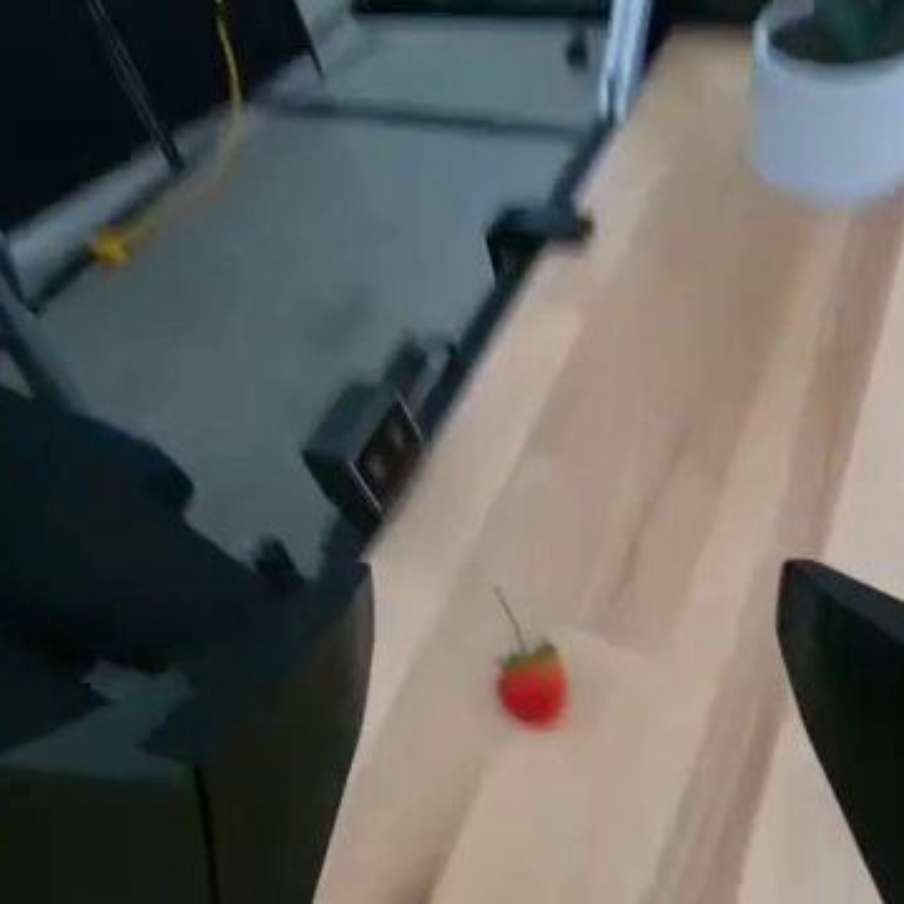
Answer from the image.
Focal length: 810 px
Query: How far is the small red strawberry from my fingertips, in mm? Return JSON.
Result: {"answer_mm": 206}
